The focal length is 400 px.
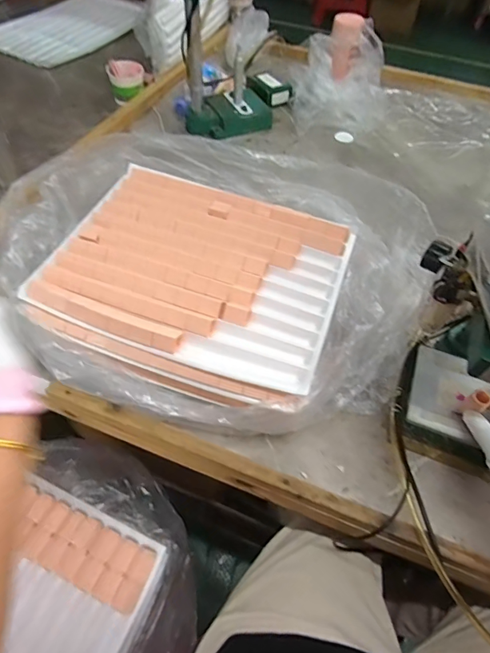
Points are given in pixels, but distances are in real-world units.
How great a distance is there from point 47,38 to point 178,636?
1.430 meters

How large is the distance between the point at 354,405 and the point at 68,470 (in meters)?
0.475

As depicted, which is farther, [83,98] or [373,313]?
[83,98]

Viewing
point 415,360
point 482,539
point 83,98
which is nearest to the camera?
point 482,539

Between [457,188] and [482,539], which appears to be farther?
[457,188]

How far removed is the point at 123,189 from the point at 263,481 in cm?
47.3

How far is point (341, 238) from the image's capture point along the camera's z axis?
596mm

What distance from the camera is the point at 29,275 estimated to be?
0.538 meters

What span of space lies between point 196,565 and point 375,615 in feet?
1.911

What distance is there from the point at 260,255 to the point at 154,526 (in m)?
0.455

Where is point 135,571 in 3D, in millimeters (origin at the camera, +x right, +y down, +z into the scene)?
(-149, 335, 548)

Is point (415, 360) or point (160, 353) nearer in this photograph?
point (160, 353)

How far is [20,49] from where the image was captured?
1.079 metres

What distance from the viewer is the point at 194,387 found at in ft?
1.634

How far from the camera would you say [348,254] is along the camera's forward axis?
0.583m

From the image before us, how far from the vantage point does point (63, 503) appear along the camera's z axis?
588 mm

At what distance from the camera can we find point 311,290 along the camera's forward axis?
1.821ft

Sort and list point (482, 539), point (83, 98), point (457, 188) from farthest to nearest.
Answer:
point (83, 98), point (457, 188), point (482, 539)

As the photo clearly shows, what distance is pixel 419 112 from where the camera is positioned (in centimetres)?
100.4

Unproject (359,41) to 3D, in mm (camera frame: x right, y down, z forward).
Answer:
(274, -679, 943)

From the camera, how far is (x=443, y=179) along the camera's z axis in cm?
87.3

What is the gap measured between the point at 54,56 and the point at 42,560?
1.171 meters

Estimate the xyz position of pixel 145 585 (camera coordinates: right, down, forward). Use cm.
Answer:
(-13.5, 35.2, 54.5)
